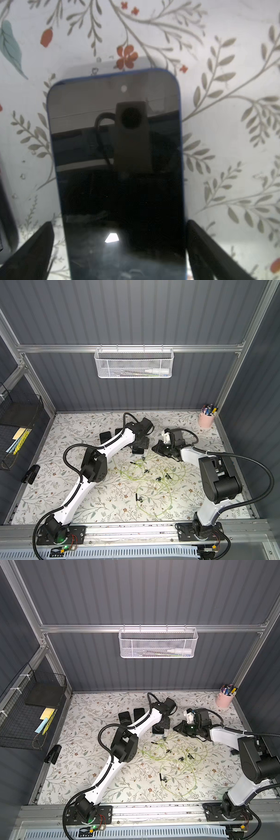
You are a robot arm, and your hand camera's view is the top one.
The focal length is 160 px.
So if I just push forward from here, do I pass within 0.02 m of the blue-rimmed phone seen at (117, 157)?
no
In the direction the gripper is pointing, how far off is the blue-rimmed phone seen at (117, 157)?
10 mm
